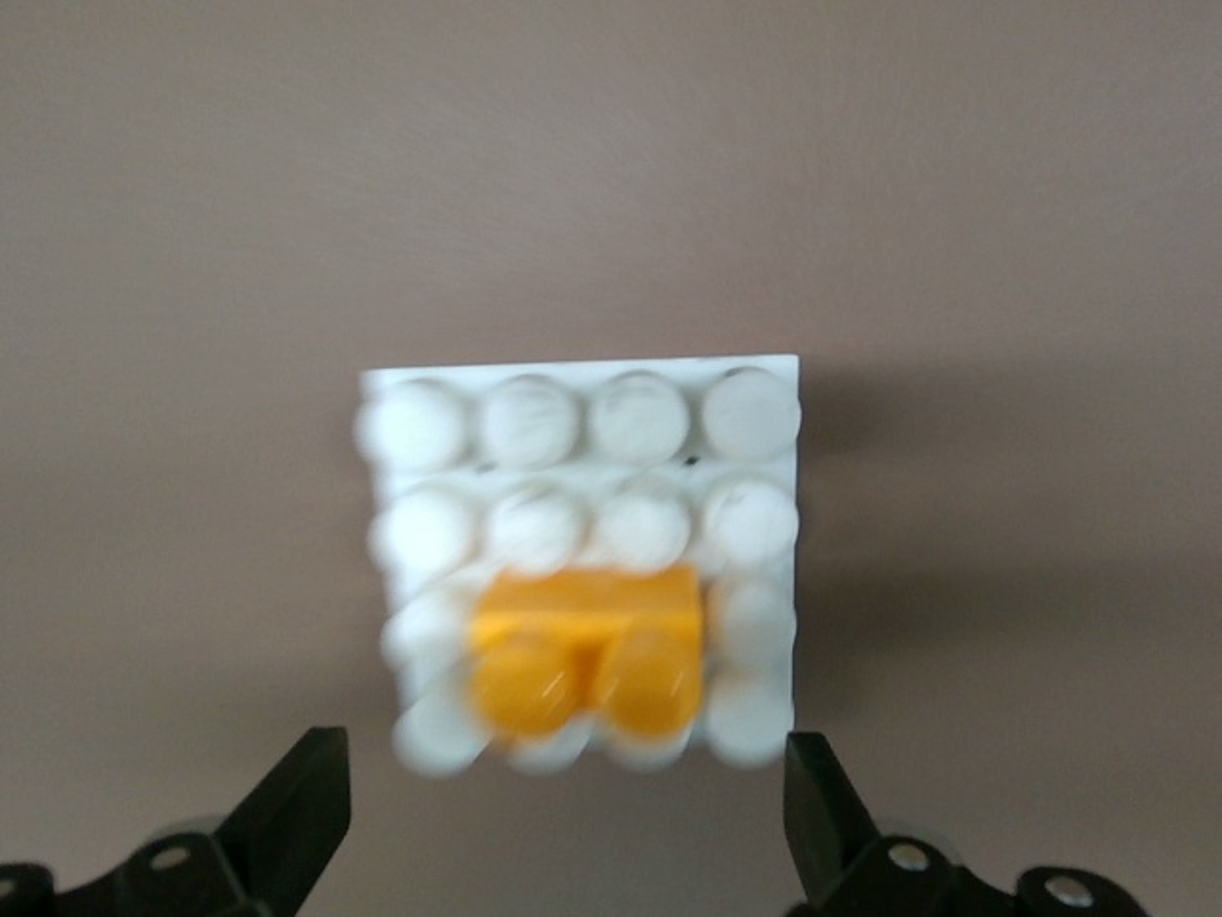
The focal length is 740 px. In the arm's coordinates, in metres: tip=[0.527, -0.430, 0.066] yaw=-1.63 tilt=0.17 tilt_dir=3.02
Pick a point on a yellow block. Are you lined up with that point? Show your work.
Yellow block: pixel (585, 648)
Spot straight below the gripper: (578, 671)
Gap right in the image ≈ 0.002 m
Gap up in the image ≈ 0.003 m
Image right, in the arm's axes = (cos(yaw), sin(yaw)) = (cos(-1.63), sin(-1.63)) = (-0.059, -0.998)
Image up, in the arm's axes = (-sin(yaw), cos(yaw)) = (0.998, -0.059)
Move = gap right × image right + gap up × image up = 0.002 × (-0.059, -0.998) + 0.003 × (0.998, -0.059) = (0.003, -0.002) m
Goal = tip + move = (0.527, -0.430) + (0.003, -0.002) = (0.530, -0.432) m
Distance to move = √(0.003² + (-0.002)²) = 0.004 m
Lined up (within 0.02 m)? 0.004 < 0.02, so yes
